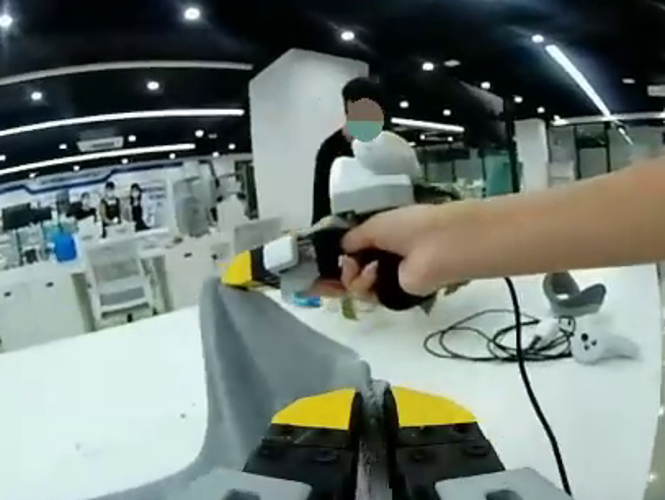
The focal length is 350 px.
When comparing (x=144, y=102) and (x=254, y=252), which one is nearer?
(x=254, y=252)

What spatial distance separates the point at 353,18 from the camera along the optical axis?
116.83 inches

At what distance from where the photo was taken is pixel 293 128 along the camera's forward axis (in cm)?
339.5

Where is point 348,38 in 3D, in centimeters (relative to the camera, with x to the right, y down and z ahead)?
(10.3, -232.8, 332.8)

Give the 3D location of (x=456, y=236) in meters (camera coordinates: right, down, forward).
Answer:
(0.075, -0.008, 0.202)

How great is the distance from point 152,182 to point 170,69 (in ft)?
8.682

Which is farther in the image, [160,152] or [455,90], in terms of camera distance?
[160,152]

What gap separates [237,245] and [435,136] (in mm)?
3557

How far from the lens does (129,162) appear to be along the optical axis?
5.285 m

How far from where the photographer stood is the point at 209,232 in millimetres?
3166

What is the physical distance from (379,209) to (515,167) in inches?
68.14

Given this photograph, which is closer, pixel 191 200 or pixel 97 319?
pixel 97 319

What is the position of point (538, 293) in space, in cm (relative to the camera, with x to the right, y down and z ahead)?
(56.1, 12.7, 82.9)

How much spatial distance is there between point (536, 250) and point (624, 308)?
0.725m

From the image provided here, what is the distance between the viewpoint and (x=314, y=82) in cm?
335.0

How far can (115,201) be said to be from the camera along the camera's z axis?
5.238m

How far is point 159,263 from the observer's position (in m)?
2.549

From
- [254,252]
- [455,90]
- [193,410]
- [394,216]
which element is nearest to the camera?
[394,216]

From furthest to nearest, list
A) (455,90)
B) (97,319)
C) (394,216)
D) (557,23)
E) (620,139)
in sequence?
(620,139) → (557,23) → (97,319) → (455,90) → (394,216)

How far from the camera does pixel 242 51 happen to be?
11.140ft

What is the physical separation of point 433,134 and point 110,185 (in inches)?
220.12

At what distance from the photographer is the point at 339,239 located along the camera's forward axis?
26.0cm

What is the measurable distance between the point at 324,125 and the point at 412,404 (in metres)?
3.563
